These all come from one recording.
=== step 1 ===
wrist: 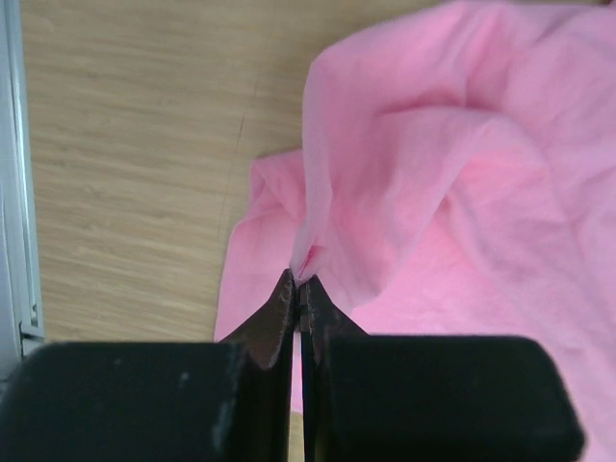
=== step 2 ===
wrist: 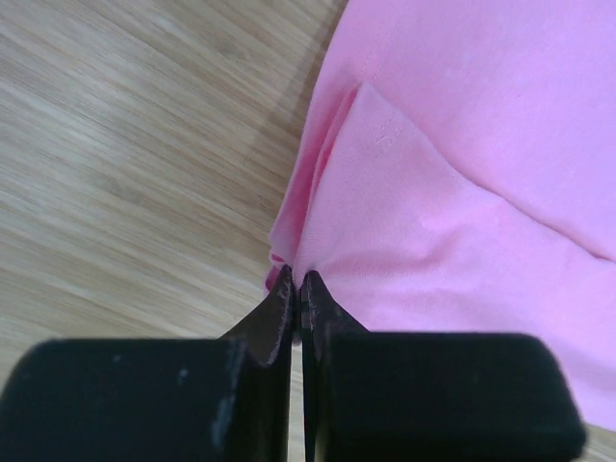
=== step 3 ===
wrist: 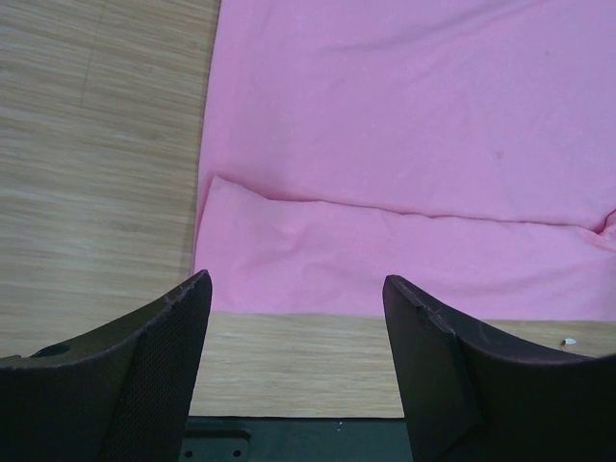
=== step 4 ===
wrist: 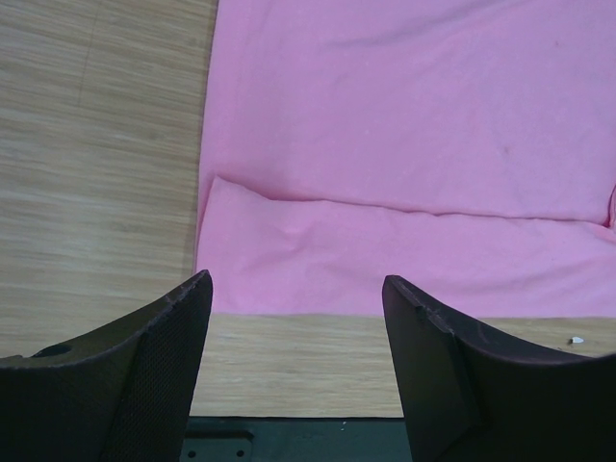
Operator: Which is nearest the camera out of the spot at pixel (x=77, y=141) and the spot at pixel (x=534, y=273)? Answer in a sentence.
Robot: That would be the spot at pixel (x=77, y=141).
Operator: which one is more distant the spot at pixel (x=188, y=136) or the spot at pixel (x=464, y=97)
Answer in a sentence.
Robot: I think the spot at pixel (x=464, y=97).
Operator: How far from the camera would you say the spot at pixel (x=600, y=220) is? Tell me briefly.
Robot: 38.0 cm from the camera.
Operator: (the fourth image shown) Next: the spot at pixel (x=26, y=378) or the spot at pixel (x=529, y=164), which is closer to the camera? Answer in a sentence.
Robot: That would be the spot at pixel (x=26, y=378).
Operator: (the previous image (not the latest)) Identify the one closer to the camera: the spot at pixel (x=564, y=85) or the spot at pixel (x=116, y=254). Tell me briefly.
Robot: The spot at pixel (x=116, y=254), I think.
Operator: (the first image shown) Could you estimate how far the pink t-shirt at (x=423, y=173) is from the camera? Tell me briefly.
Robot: 22.8 cm.
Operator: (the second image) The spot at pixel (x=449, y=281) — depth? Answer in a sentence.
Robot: I'd estimate 18.1 cm.
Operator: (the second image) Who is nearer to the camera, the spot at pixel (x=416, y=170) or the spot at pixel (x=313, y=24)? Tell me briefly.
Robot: The spot at pixel (x=313, y=24).
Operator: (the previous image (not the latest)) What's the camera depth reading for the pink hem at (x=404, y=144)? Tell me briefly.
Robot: Roughly 32.0 cm from the viewpoint.
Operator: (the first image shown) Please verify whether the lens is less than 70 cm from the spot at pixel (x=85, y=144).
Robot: Yes
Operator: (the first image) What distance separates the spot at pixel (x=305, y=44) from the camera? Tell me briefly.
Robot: 25.7 cm, roughly.
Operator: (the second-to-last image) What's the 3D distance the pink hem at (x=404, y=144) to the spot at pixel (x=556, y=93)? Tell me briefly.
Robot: Around 16.3 cm, point to point.
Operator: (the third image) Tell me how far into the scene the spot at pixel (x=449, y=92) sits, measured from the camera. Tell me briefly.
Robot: Somewhere near 32.2 cm.
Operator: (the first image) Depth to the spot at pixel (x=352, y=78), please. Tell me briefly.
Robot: Close to 23.7 cm.
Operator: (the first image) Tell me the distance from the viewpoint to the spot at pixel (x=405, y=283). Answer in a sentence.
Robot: Its depth is about 28.9 cm.
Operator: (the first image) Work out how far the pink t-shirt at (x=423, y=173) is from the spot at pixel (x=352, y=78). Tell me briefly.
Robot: approx 7.5 cm
